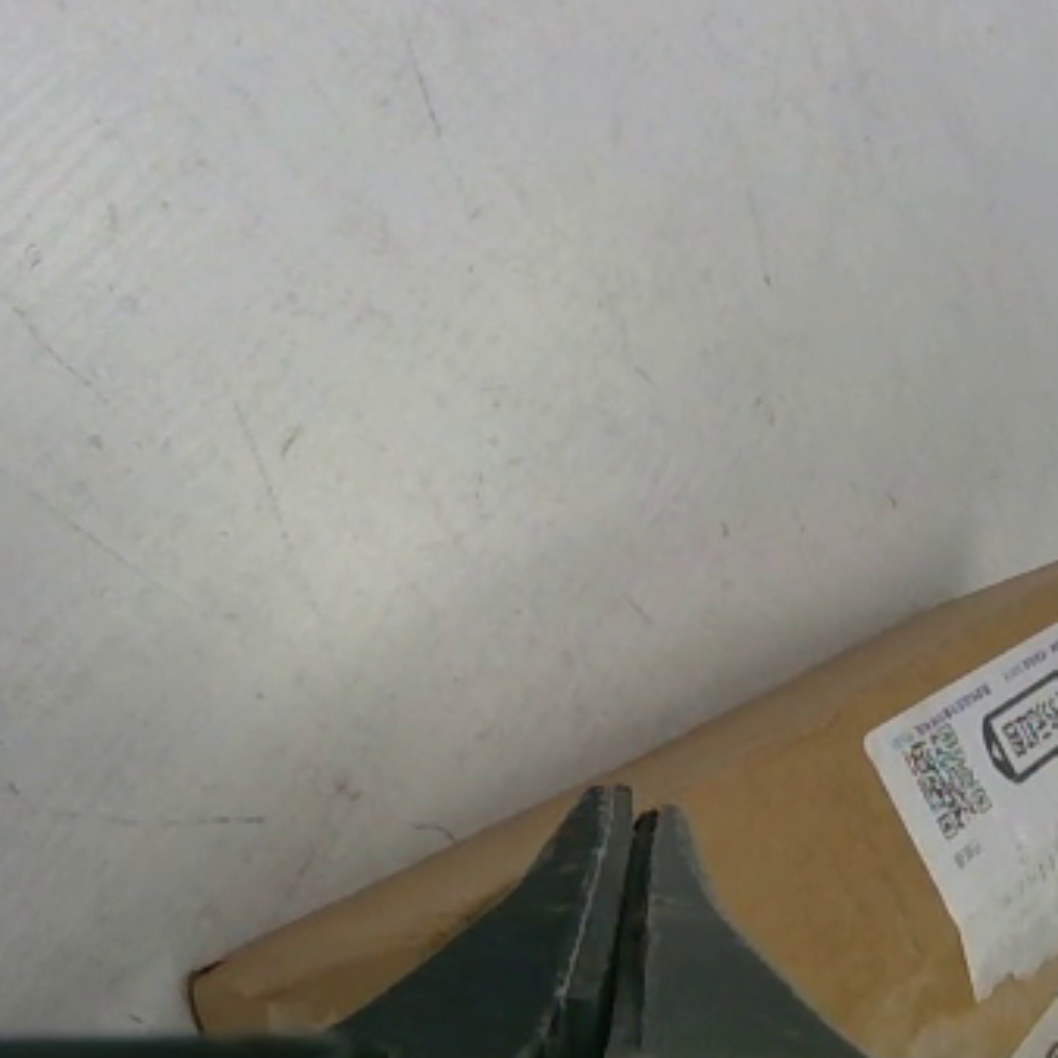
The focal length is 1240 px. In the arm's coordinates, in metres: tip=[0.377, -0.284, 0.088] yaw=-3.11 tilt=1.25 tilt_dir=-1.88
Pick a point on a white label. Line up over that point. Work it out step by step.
White label: pixel (1009, 774)
Going straight down, the gripper lands at: (319, 861)
Gap right in the image: about 0.089 m
Gap up in the image: about 0.016 m
Image right, in the arm's axes = (cos(yaw), sin(yaw)) = (cos(-3.11), sin(-3.11)) = (-1.000, -0.032)
Image up, in the arm's axes = (-sin(yaw), cos(yaw)) = (0.032, -1.000)
Move = gap right * image right + gap up * image up = 0.089 * (-1.000, -0.032) + 0.016 * (0.032, -1.000) = (-0.088, -0.019) m
Goal = tip + move = (0.377, -0.284) + (-0.088, -0.019) = (0.289, -0.303) m
Distance to move = sqrt((-0.088)^2 + (-0.019)^2) = 0.090 m
Lined up before the move (within 0.02 m)? 0.090 >= 0.02, so no
